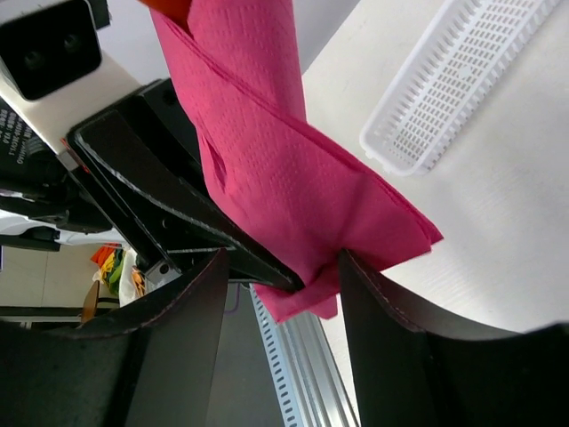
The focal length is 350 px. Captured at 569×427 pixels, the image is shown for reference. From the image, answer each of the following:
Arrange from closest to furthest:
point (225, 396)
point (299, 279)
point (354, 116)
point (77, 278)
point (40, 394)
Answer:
point (40, 394) < point (299, 279) < point (354, 116) < point (225, 396) < point (77, 278)

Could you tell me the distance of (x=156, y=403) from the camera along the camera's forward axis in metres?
0.07

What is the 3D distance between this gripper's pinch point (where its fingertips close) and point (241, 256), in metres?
0.03

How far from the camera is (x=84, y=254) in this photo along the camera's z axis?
2.69 meters

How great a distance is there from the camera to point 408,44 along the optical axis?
478 millimetres

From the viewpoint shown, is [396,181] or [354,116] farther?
[354,116]

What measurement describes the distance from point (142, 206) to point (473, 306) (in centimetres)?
33.1

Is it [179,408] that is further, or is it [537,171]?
[537,171]

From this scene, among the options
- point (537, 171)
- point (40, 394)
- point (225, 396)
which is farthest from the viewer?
point (225, 396)

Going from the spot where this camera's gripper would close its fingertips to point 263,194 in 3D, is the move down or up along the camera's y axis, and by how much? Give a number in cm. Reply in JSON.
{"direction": "up", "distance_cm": 2.6}

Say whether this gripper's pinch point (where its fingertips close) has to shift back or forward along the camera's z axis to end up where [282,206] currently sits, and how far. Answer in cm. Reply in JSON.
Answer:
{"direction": "back", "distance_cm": 2.6}

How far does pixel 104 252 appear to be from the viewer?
2619 millimetres

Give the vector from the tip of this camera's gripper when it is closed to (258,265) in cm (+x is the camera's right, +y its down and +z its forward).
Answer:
(-1.2, 0.5, 1.8)

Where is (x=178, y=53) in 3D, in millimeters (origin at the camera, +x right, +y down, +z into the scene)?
(-31, -48, 100)

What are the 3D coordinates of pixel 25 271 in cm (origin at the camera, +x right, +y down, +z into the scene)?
(-180.7, 37.2, 238.3)

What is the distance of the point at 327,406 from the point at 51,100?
459 millimetres

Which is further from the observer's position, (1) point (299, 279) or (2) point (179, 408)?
(1) point (299, 279)

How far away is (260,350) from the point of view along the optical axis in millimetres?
582

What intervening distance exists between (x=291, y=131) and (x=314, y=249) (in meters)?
0.05

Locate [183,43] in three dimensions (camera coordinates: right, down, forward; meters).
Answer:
(-0.028, -0.049, 0.096)

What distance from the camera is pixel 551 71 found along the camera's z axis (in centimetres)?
34.0

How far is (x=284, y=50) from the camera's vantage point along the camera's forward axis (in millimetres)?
96

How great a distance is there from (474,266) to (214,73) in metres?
0.35

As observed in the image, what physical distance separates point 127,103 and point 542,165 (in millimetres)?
363

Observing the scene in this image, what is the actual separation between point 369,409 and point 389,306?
34 mm

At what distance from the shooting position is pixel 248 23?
0.292 ft

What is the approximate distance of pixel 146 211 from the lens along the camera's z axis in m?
0.18
